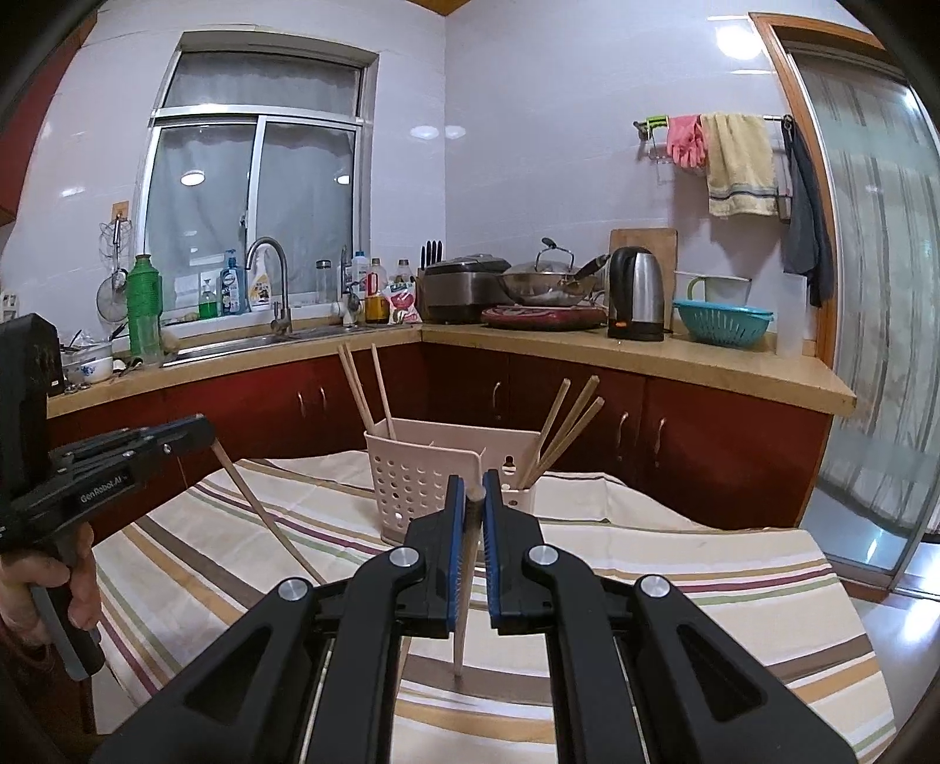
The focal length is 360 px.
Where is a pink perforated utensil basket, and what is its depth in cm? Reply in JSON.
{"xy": [412, 468], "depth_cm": 36.3}
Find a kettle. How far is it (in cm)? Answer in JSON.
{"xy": [634, 292], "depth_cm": 75.4}
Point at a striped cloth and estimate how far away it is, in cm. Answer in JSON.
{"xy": [194, 563], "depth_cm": 31.8}
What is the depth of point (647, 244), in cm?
102.9
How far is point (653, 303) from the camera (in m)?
0.760
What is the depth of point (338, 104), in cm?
134.0
